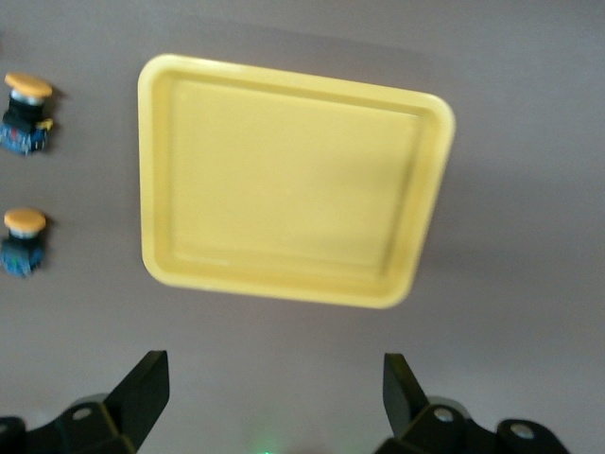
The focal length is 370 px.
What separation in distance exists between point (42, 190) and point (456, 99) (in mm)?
498

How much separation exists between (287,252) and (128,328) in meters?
0.26

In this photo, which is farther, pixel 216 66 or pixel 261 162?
pixel 261 162

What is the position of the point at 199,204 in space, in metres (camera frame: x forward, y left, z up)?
(0.448, 0.128, 0.029)

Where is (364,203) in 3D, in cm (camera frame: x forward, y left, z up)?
(45.2, -7.3, 3.0)

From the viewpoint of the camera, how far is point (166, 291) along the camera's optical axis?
0.49 m

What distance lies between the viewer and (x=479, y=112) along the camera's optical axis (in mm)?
411

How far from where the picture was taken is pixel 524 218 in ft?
1.51

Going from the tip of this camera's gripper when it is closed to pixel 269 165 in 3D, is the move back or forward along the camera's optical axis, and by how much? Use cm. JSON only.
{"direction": "forward", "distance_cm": 26.7}

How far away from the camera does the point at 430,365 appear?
54.8 cm

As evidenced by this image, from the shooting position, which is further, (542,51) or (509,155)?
(509,155)

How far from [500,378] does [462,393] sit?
0.203 ft

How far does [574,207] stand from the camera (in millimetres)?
456

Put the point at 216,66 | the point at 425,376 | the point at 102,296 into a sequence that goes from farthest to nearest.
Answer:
the point at 425,376 > the point at 102,296 > the point at 216,66

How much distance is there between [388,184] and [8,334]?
568mm

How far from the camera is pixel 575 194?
44.9 centimetres

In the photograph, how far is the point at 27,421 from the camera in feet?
1.90

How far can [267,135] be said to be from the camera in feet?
1.37

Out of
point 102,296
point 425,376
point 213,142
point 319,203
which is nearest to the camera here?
point 213,142

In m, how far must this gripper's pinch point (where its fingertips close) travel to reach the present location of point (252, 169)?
0.30

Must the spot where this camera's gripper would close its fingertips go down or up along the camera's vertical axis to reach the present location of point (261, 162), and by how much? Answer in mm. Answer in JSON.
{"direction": "up", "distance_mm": 137}

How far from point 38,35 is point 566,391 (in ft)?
2.79

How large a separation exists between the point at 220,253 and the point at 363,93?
260 millimetres

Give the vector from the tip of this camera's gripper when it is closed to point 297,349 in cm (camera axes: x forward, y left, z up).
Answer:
(37.0, 0.0, -11.7)

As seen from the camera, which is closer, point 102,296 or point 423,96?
point 423,96

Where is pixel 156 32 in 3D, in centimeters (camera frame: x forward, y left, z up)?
(37.7, 15.4, 20.3)

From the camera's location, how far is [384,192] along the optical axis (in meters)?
0.45
